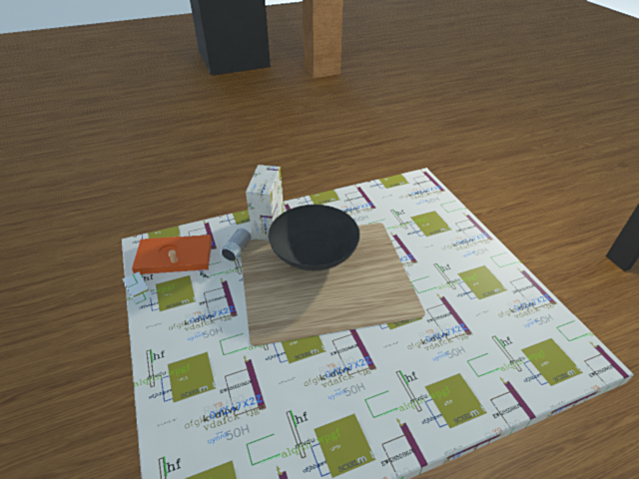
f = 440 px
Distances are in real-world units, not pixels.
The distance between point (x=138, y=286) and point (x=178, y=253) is 0.096 meters.
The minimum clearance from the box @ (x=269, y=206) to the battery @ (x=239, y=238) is 0.009 meters.
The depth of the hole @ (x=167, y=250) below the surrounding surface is 0.004 meters.
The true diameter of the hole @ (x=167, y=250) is 0.034 meters.
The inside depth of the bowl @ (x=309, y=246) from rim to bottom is 0.056 meters.
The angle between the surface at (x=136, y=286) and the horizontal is 0°.
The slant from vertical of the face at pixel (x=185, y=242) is 90°.
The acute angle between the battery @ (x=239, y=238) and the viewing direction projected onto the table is 21°.
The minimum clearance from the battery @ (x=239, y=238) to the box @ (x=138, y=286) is 0.142 meters.
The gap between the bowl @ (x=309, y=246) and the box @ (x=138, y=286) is 0.222 meters.
